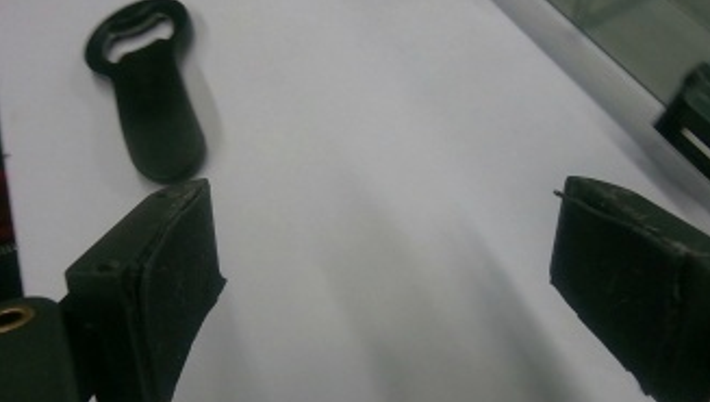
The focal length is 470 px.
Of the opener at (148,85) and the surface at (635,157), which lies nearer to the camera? the surface at (635,157)
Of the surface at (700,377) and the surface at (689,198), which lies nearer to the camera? the surface at (700,377)
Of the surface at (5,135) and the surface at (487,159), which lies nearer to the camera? the surface at (487,159)
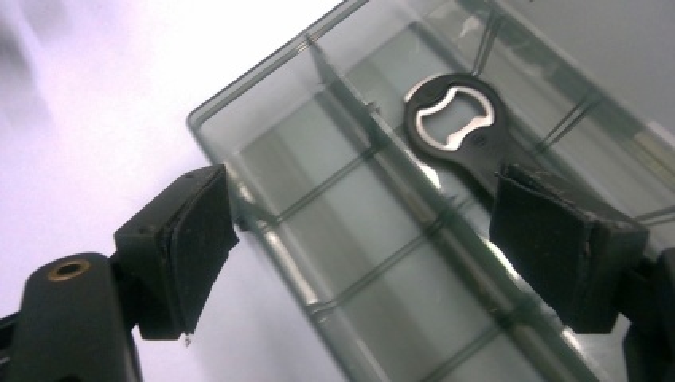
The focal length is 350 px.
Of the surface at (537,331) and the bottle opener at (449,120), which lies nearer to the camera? the surface at (537,331)
